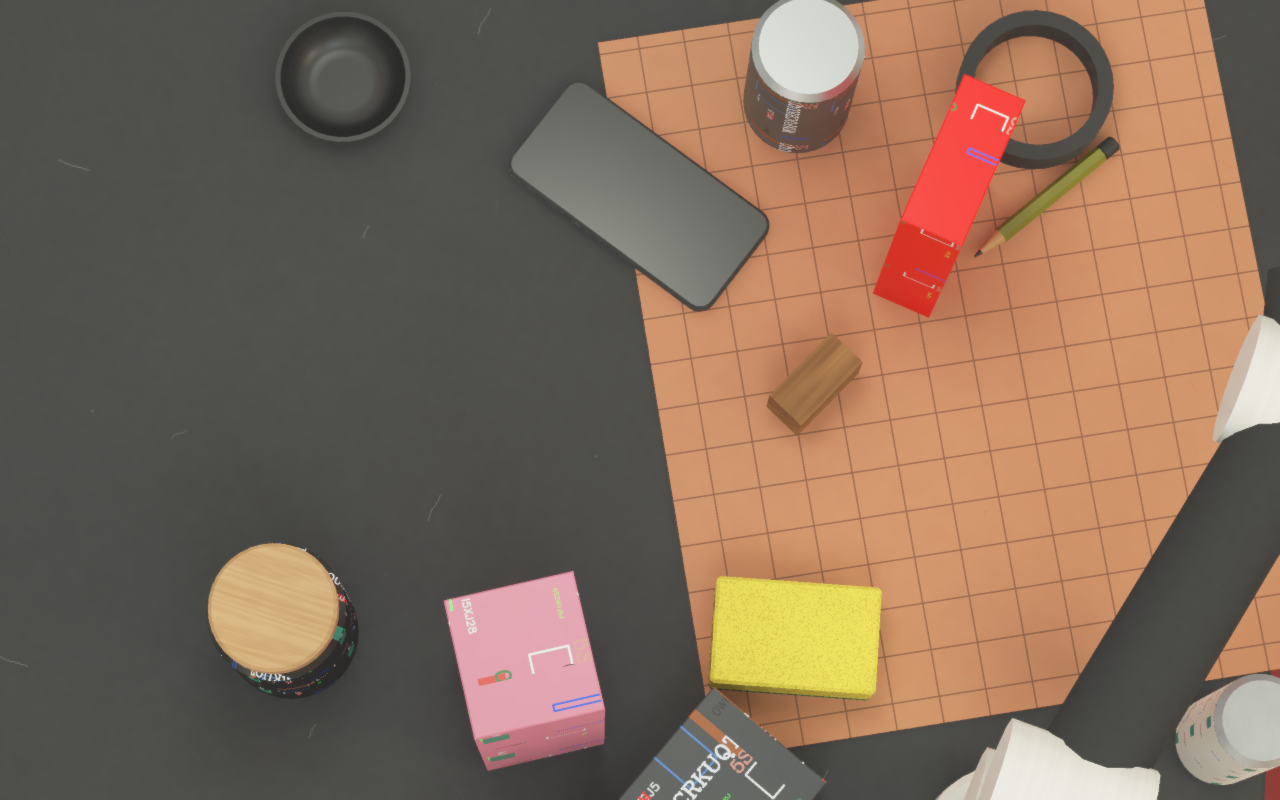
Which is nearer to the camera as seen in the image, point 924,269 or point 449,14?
point 924,269

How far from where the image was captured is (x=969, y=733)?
1.977 metres

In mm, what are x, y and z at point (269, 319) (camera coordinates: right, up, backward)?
(-226, 49, -2019)

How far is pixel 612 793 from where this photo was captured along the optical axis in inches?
77.47

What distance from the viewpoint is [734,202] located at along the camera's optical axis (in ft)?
6.645

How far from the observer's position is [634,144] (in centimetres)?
203.1

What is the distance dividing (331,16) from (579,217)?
7.74 inches

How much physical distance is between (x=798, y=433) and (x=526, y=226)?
8.29 inches

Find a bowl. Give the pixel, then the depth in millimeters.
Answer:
[342,76], 2044 millimeters

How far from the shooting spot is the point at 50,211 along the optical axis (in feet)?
6.658

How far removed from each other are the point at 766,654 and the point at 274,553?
298 mm

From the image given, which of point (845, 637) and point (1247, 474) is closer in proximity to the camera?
point (1247, 474)

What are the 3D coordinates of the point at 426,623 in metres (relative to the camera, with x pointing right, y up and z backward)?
(-0.128, -0.134, -1.985)

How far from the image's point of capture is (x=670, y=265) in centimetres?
201.8

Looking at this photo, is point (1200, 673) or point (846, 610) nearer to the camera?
point (1200, 673)

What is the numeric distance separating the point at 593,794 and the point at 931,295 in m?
0.358

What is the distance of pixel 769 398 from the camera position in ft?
6.501

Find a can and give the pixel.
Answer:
(1232,731)

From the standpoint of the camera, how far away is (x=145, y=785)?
1965mm
